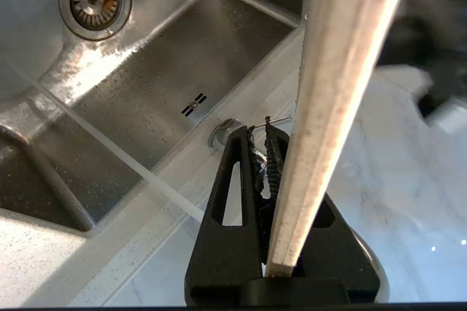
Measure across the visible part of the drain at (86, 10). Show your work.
Actual size ≈ 10.8 cm
Opposite edges: (60, 10), (130, 10)
Size in pixels = 130 - 60 = 70 px
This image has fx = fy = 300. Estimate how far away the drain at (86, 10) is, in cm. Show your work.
Distance = focal length * actual size / size in pixels = 300 * 10.8 / 70 = 46.3 cm
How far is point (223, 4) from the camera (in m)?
0.575
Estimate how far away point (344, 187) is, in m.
0.525
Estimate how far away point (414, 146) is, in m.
0.543
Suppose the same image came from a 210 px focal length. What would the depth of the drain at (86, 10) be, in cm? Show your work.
Distance = focal length * actual size / size in pixels = 210 * 10.8 / 70 = 32.4 cm
